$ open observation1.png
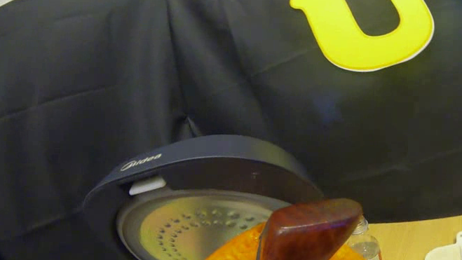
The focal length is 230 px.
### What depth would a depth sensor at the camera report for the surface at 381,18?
~0.351 m

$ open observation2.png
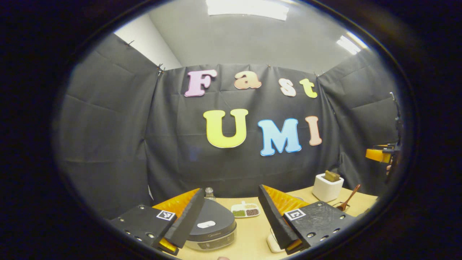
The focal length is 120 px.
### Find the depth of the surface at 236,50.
~1.814 m

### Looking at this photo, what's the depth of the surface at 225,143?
~0.851 m

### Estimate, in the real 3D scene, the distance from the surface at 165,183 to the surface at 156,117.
~0.615 m

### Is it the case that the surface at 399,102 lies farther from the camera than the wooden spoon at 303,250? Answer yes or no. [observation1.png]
yes

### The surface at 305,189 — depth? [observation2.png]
~0.708 m

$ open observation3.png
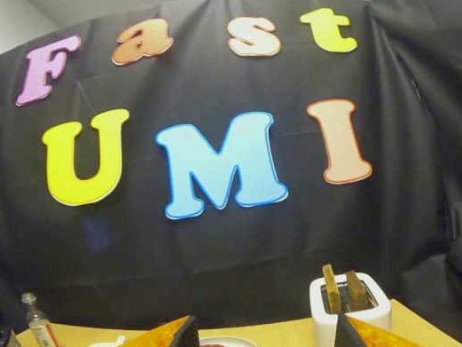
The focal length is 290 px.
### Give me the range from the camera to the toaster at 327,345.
~0.307 m

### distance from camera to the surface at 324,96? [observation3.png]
~0.865 m

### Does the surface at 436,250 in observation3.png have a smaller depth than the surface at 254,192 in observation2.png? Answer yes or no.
yes

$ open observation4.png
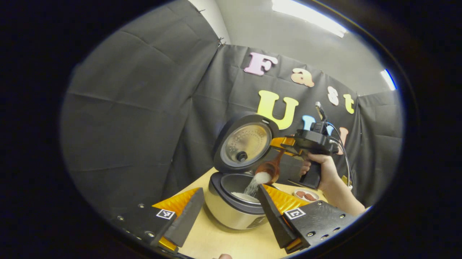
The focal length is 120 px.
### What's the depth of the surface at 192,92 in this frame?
~0.827 m

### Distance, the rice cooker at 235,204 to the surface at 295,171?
~0.832 m

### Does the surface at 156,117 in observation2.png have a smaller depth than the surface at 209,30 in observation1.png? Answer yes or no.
no

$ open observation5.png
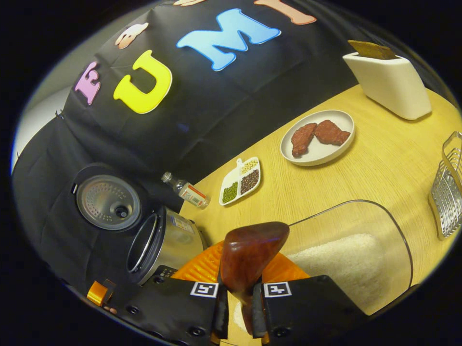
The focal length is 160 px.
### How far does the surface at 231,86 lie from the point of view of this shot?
~0.506 m

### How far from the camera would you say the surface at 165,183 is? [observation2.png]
~0.716 m

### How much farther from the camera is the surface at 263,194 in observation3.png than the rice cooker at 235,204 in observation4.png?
0.576 m

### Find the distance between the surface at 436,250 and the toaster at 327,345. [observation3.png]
~0.634 m

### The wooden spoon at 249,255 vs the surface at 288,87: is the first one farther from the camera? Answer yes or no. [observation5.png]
no

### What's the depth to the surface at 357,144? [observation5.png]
~0.246 m

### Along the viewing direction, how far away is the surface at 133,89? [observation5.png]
~0.481 m

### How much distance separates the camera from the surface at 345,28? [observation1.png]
~0.407 m

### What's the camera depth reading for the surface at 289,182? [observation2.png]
~0.804 m

